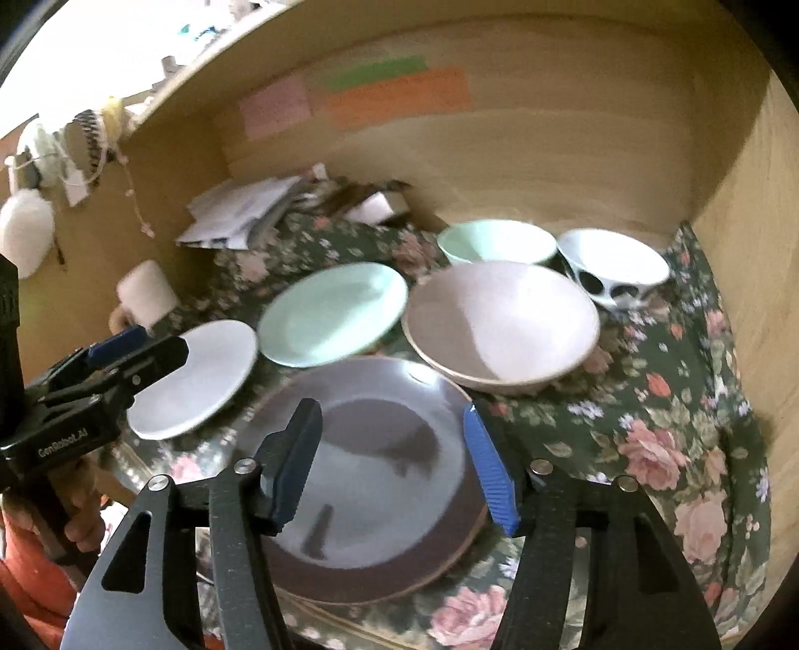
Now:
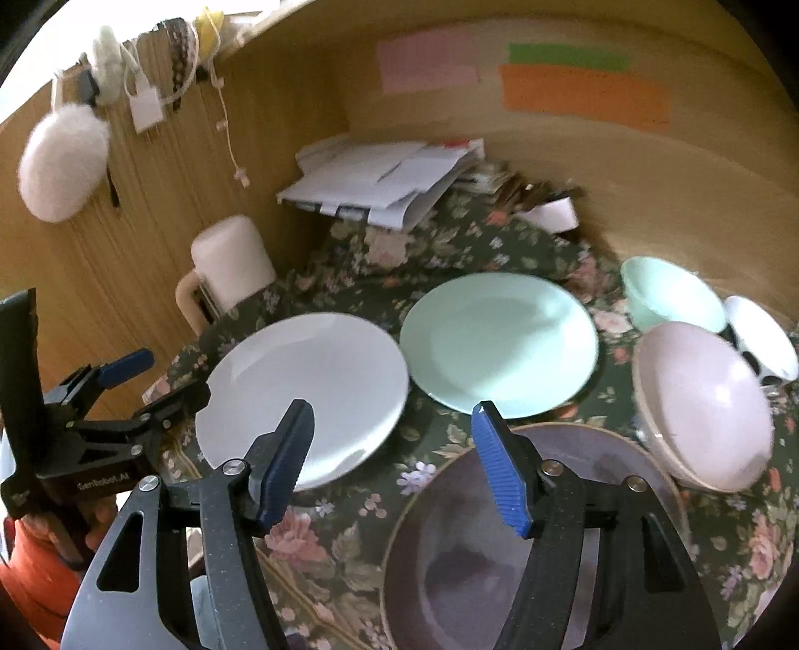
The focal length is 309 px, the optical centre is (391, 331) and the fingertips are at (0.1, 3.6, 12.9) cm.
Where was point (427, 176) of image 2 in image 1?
[265, 204]
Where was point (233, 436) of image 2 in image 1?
[154, 415]
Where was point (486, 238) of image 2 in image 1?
[316, 241]
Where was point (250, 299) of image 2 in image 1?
[161, 321]
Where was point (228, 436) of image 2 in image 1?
[151, 415]
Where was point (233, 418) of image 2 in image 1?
[152, 403]
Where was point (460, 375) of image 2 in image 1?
[302, 344]
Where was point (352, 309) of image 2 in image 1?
[234, 316]
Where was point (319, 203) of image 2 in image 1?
[199, 241]
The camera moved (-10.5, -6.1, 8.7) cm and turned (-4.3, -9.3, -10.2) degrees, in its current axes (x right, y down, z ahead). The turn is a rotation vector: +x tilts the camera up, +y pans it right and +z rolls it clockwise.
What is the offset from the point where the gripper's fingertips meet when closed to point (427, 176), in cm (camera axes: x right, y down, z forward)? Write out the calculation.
Match in image 1: (265, 204)
Lens distortion: too large to triangulate
Estimated depth ≈ 26.5 cm
Right of the camera ≈ 3.5 cm
Down from the camera ≈ -14.7 cm
Offset = (right, down, depth) − fingertips = (3.5, -14.7, 26.5) − (0.1, 3.6, 12.9) = (3.4, -18.3, 13.6) cm
Would the fingertips close on that exact spot? no
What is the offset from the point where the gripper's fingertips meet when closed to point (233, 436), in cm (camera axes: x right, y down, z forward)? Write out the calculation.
Match in image 1: (154, 415)
Lens distortion: large, but it has little effect on this depth
Without the rotation = (154, 415) rotated by (4.3, 9.3, 10.2) degrees = (220, 349)
Parallax in y = 349 − 436 = -87 px
Pixels from centre = 349 − 331 = 18 px
Depth = (focal length × move down − pixels from centre × move ahead) ÷ parallax = (309 × (-6.1) − 18 × 8.7) ÷ (-87) = (-1884.9 − 156.6) ÷ (-87) = -2041.5 ÷ (-87) = 23.5 cm
Right of the camera ≈ -13.9 cm
Down from the camera ≈ 9.2 cm
Offset = (right, down, depth) − fingertips = (-13.9, 9.2, 23.5) − (0.1, 3.6, 12.9) = (-14.0, 5.6, 10.6) cm
Would the fingertips close on that exact spot? no
